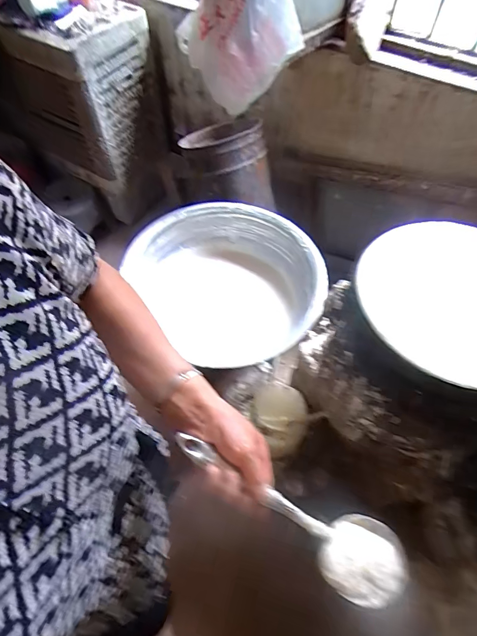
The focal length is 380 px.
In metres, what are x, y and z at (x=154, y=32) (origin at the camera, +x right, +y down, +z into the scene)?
(-0.433, -1.475, 1.992)

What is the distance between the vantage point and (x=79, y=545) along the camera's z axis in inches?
11.07

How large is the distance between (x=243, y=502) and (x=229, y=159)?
3.897 ft

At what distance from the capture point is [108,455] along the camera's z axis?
0.961 feet

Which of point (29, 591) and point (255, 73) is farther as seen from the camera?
point (255, 73)

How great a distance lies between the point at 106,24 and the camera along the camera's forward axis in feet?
5.649

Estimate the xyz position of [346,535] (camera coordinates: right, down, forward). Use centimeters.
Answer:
(13.8, 27.9, 49.5)

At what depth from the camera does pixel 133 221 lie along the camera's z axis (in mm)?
2142

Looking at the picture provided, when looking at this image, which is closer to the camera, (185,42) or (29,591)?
(29,591)

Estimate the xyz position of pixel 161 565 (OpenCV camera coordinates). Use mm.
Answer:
(-104, 335, 521)

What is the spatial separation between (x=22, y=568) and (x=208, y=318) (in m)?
0.888

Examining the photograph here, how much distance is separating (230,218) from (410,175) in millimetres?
678

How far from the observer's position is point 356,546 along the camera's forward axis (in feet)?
1.594

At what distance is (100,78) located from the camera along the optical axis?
1.716 meters

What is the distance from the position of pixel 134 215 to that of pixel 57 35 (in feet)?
2.708

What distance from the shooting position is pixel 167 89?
2.098 meters

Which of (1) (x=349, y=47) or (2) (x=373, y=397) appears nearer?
(2) (x=373, y=397)

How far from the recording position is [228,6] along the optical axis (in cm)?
108.0

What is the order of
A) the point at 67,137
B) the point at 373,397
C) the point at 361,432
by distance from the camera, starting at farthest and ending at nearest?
the point at 67,137 → the point at 361,432 → the point at 373,397

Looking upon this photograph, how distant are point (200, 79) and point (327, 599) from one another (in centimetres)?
222.5

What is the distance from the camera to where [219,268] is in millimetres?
1221

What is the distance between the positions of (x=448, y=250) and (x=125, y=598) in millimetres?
843

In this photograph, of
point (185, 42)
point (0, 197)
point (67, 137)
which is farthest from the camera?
point (67, 137)
